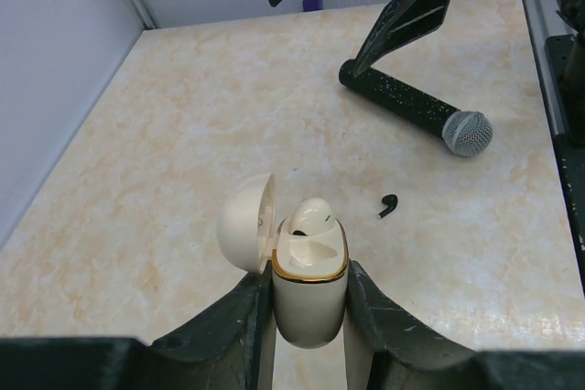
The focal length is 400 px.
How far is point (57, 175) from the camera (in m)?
0.609
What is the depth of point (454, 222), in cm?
42.4
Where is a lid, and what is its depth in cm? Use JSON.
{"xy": [246, 219], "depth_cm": 10.6}
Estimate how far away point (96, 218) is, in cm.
53.8
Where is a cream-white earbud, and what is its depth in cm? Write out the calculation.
Location: (311, 220)
Opposite edges: (290, 216), (333, 216)
Size in the image = 333 − 290 = 43 px
Physical size ≈ 1.4 cm
Depth = focal length × physical size ÷ size in the image = 400 × 1.4 ÷ 43 = 13.0 cm
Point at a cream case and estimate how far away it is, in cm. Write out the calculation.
Location: (306, 247)
Opposite edges: (242, 183), (341, 319)
Size in the image = √((341 − 242)² + (319 − 183)²) = 168 px
Physical size ≈ 4.9 cm
Depth = focal length × physical size ÷ size in the image = 400 × 4.9 ÷ 168 = 11.7 cm
